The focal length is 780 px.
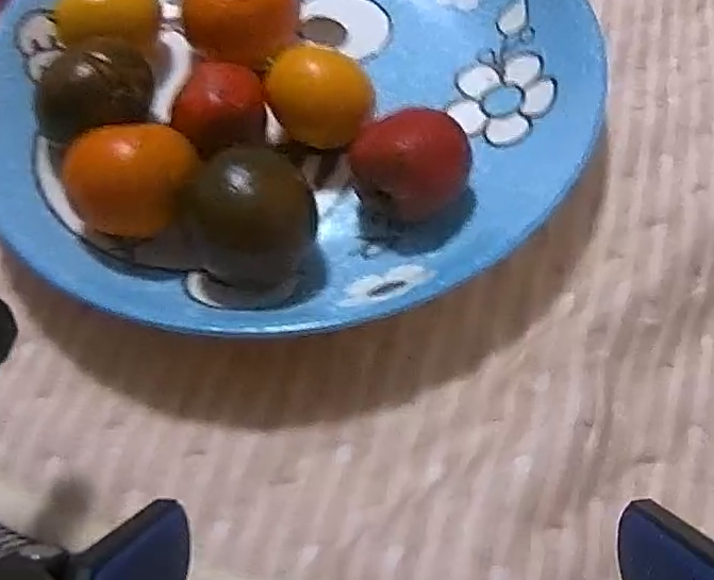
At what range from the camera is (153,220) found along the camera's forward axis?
21.1 cm

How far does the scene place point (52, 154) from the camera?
243 millimetres

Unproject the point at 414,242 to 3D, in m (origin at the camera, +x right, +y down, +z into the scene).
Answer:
(0.016, -0.014, 0.225)

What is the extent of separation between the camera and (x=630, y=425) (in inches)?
7.80

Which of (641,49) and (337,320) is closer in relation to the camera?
(337,320)

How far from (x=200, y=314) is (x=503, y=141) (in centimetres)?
10.9

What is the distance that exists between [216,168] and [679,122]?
15.2cm

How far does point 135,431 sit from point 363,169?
0.307 ft

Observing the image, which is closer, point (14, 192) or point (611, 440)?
point (611, 440)

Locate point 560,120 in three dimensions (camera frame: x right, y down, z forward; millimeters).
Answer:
(61, -51, 230)

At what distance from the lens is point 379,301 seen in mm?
194

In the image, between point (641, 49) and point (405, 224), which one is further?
point (641, 49)

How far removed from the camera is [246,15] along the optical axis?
0.243m

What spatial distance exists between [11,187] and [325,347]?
0.106 meters

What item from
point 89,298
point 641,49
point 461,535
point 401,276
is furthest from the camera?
point 641,49

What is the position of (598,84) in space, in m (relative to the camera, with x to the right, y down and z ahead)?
(0.071, -0.062, 0.223)

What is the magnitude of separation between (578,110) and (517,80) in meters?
0.034

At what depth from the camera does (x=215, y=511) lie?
0.191m

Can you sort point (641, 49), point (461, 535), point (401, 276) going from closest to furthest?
point (461, 535), point (401, 276), point (641, 49)

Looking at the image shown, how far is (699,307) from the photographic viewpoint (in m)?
0.213

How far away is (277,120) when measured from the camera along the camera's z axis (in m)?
0.238

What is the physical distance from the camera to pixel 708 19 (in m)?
0.296

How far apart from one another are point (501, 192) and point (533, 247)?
0.060 feet
